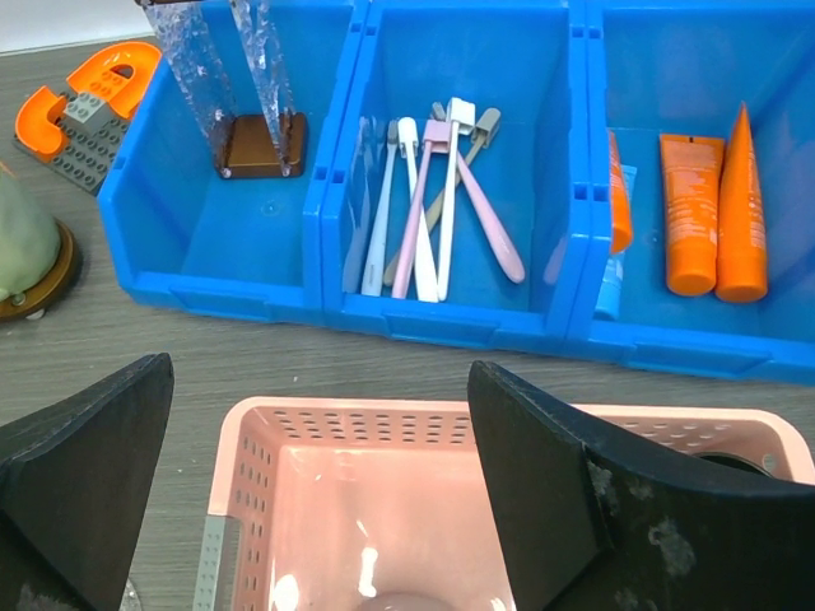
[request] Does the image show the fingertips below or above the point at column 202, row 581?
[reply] above
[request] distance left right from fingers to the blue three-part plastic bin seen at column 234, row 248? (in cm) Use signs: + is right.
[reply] -7.4
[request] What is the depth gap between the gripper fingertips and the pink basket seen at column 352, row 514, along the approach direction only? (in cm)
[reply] 4.0
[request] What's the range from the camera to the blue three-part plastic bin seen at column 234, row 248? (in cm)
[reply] 46.1
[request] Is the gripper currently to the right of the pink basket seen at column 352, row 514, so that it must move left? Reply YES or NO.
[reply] NO
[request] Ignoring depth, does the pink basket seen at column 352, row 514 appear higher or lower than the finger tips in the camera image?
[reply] lower
